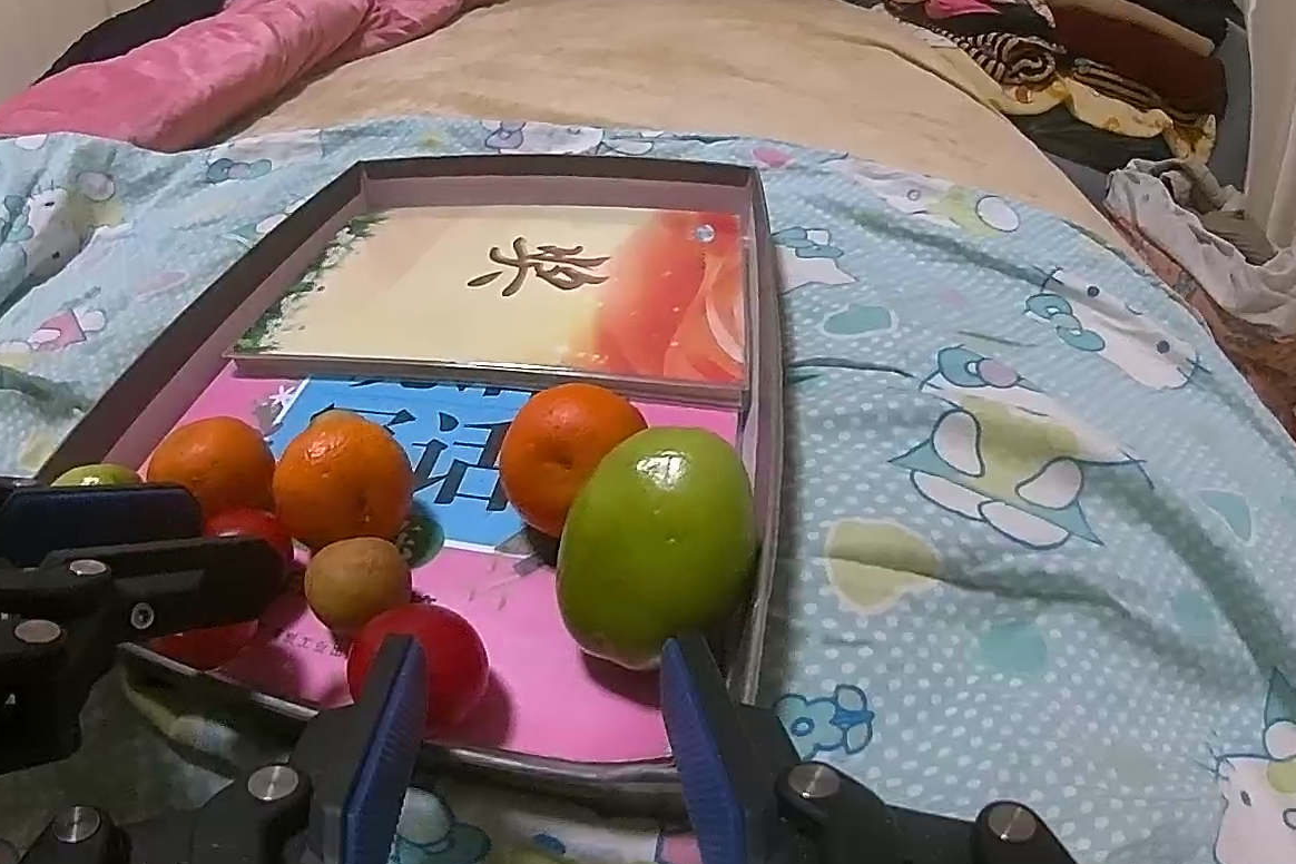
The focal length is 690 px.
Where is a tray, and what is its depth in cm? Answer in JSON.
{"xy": [423, 295], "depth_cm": 27.1}
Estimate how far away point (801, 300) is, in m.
0.273
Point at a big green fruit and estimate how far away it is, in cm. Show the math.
Pixel: (658, 537)
Opposite edges: (618, 662), (699, 429)
Size in the image = sqrt((699 - 618)**2 + (662 - 429)**2) = 247 px
Real size ~ 5.2 cm
Distance = focal length * real size / size in the image = 690 * 5.2 / 247 = 14.5 cm
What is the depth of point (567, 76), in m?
0.590
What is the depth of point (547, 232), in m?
0.305
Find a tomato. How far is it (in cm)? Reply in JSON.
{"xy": [454, 651], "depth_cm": 13.7}
